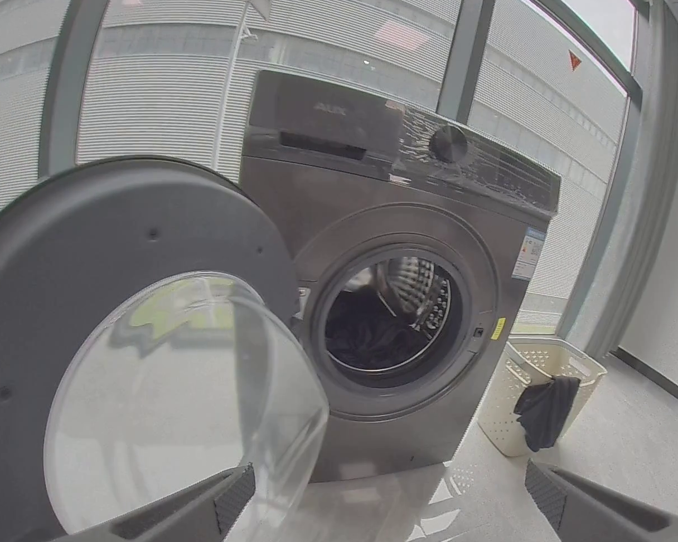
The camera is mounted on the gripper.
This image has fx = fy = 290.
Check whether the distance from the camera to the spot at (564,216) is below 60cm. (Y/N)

N.

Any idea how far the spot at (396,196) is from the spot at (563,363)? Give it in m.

1.016m.

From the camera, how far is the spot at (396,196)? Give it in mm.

438mm.

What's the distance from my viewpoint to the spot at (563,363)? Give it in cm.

88.0cm.

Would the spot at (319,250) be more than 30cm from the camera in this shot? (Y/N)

Y.

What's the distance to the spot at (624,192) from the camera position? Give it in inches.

52.4in.

